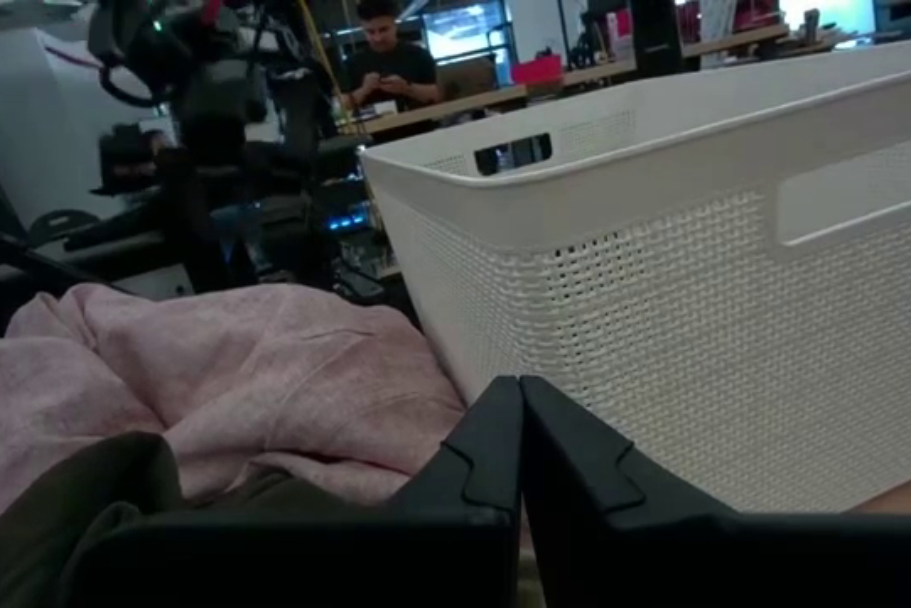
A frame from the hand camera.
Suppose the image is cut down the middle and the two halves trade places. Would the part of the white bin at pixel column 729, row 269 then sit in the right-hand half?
no

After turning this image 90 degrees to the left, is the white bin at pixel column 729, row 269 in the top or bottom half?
top

